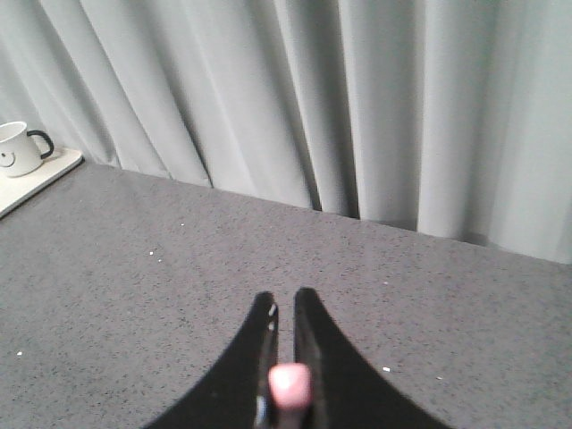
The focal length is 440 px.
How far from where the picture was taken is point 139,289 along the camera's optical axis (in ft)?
2.007

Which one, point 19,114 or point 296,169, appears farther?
point 19,114

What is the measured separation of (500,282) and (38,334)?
578 mm

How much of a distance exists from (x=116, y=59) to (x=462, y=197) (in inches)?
20.58

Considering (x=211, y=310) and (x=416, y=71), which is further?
(x=211, y=310)

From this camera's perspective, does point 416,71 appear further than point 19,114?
No

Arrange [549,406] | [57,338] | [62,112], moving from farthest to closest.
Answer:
[62,112]
[57,338]
[549,406]

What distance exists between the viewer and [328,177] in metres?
0.636

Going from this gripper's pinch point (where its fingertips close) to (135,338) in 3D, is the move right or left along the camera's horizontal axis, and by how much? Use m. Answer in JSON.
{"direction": "left", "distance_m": 0.184}

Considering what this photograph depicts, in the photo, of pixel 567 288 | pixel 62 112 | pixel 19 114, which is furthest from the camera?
pixel 19 114

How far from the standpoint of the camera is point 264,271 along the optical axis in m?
0.596

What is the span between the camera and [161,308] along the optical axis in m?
0.574

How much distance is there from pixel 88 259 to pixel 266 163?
0.312 metres

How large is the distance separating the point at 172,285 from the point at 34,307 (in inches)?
7.79

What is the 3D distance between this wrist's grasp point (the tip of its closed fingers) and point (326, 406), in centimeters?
5.1

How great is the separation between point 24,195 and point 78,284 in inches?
12.70

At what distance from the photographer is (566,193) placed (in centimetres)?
46.7

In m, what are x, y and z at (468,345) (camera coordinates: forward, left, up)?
(0.459, -0.192, -0.146)

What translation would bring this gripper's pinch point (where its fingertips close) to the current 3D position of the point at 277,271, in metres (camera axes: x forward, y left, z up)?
(0.475, 0.011, -0.059)

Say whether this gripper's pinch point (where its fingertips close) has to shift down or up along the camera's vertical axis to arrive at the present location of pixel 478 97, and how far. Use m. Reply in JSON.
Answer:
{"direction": "up", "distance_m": 0.147}

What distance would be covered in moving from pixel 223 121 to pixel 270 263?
22.3cm

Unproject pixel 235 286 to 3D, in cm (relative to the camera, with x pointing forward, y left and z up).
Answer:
(58.3, 6.3, -10.9)

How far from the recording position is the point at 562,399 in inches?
15.71

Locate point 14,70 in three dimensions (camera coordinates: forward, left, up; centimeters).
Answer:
(86.5, 52.3, 26.1)

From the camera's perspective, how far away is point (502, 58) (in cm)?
45.4

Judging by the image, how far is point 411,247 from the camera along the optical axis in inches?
22.93

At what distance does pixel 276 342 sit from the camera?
8.5 centimetres
